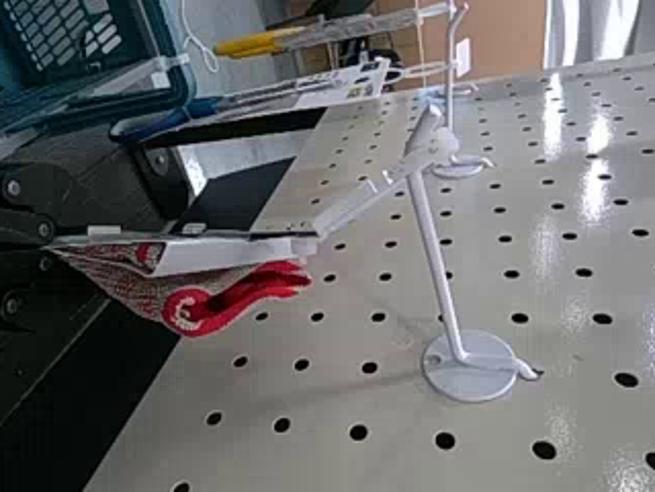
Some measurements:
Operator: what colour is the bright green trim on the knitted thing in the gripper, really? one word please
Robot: red
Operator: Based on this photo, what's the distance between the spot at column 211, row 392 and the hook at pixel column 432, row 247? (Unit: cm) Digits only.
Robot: 11.1
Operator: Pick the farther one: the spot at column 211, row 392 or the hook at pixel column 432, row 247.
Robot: spot at column 211, row 392
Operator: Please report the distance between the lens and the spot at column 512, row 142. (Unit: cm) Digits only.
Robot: 32.7
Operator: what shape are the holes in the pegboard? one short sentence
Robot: the holes are round.
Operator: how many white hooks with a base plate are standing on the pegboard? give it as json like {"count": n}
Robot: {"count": 2}
